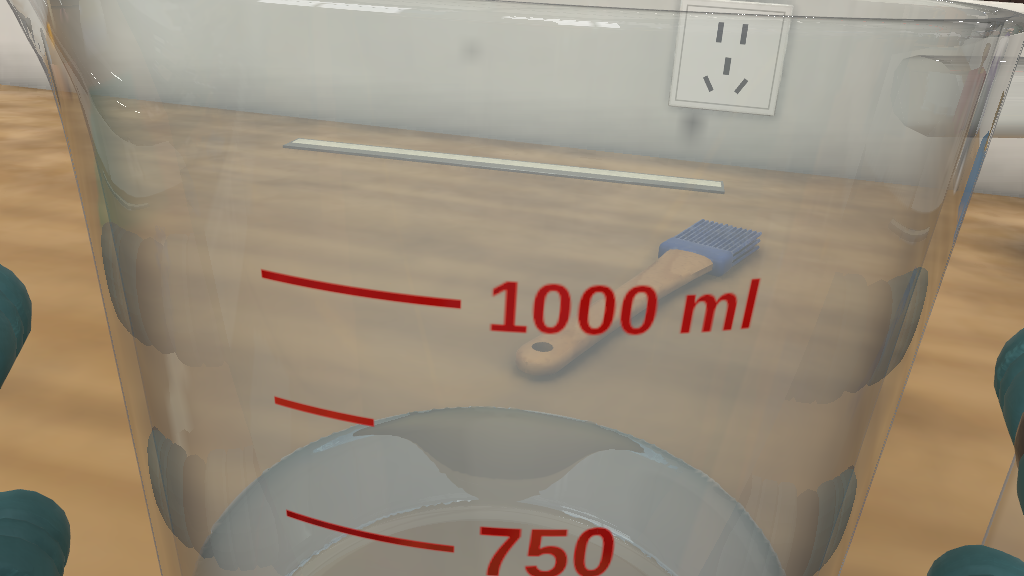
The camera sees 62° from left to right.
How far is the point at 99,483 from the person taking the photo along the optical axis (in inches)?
9.60

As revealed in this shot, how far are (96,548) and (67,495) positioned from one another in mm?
28

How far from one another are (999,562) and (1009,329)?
30.8 centimetres

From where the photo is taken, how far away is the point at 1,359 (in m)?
0.102

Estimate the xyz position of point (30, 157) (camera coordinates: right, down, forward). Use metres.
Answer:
(-0.319, -0.086, 0.566)

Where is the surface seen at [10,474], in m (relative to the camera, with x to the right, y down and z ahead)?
(-0.144, 0.054, 0.245)

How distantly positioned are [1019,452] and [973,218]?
0.526 meters

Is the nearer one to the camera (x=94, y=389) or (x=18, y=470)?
(x=18, y=470)

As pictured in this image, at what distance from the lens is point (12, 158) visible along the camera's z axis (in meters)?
0.561

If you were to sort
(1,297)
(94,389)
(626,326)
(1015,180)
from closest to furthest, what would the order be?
(626,326), (1,297), (94,389), (1015,180)

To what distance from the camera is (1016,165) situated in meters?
0.617

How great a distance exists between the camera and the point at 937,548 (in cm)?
23.8

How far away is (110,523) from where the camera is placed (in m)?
0.228

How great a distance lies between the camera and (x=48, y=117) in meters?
0.680

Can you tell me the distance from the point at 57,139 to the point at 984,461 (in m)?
0.609

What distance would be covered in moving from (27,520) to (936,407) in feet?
0.975

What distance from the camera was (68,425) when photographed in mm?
271

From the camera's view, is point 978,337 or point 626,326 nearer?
point 626,326

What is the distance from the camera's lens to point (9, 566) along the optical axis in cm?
11.3

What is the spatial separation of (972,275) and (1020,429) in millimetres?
402

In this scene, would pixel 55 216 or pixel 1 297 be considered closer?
pixel 1 297

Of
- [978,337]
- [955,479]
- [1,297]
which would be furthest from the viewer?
[978,337]

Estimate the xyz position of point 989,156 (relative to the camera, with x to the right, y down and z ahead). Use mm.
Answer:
(346, -95, 619)
